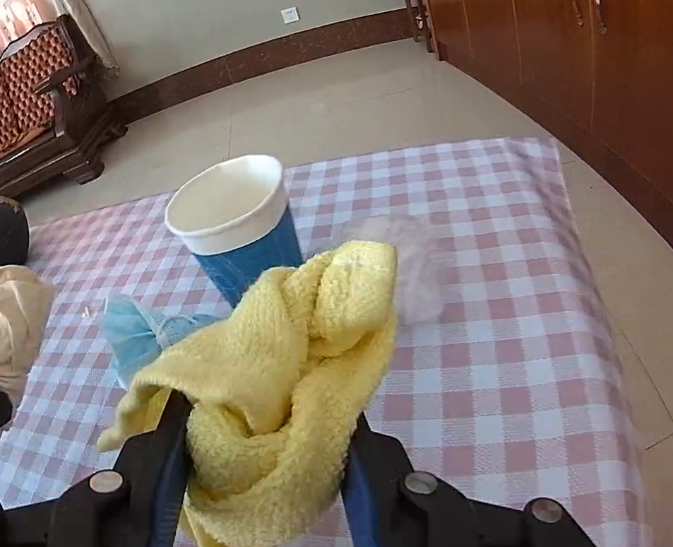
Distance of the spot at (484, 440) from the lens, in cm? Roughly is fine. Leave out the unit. 18
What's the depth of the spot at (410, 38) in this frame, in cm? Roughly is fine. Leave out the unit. 231
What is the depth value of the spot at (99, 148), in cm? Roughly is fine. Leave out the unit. 222
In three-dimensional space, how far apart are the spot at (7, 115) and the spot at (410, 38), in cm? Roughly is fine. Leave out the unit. 248
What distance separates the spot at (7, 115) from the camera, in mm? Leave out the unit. 1928
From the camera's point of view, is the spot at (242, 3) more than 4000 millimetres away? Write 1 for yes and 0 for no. 0
